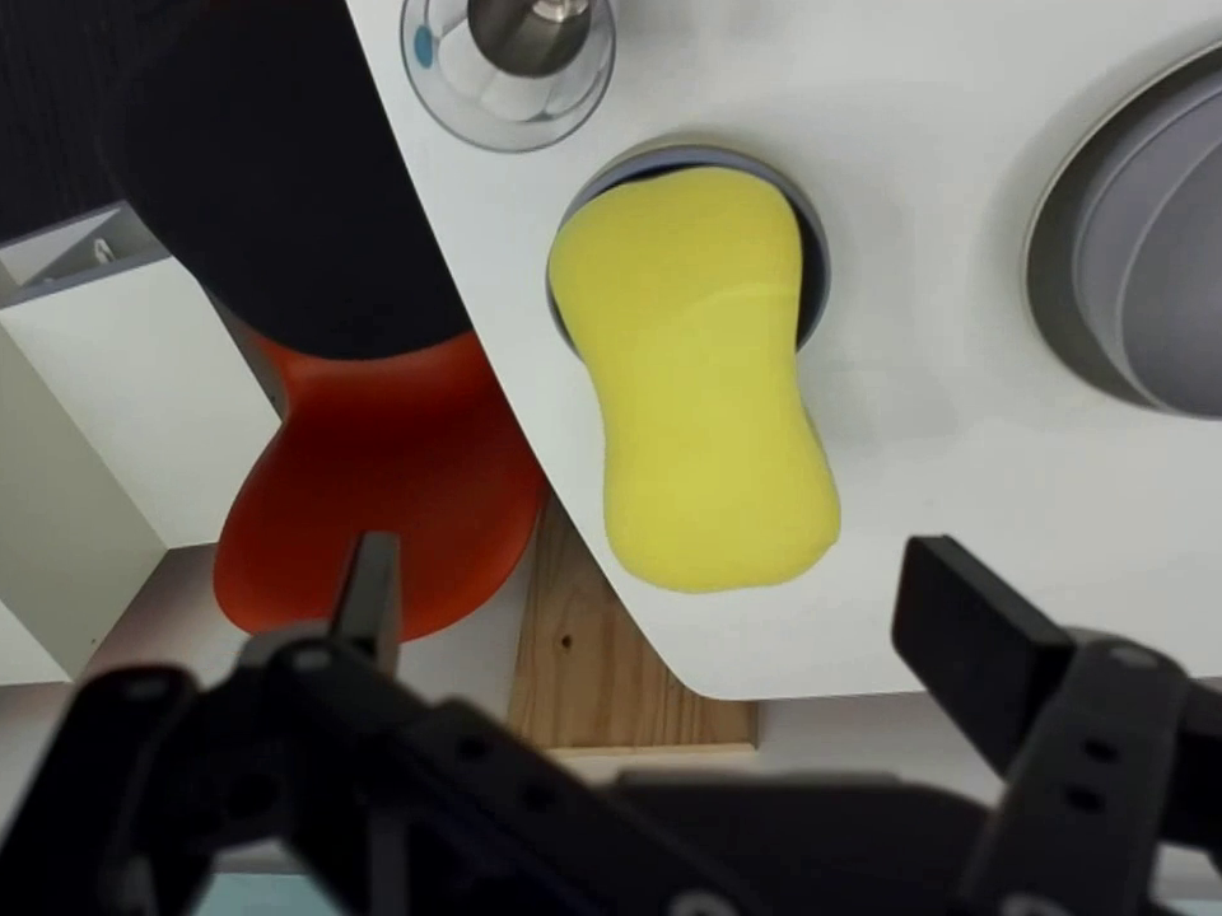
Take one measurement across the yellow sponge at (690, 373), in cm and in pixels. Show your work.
True size ≈ 21.7 cm
Edges: (662, 176), (722, 589)
Size in the image = √((722 − 662)² + (589 − 176)²) = 417 px
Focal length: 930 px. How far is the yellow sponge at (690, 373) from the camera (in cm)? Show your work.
Depth = focal length × true size / size in the image = 930 × 21.7 / 417 = 48.4 cm
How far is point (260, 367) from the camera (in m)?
1.177
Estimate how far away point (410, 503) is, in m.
0.950
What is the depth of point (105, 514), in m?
1.345
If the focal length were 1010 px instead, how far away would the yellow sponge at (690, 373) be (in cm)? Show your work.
Depth = focal length × true size / size in the image = 1010 × 21.7 / 417 = 52.6 cm
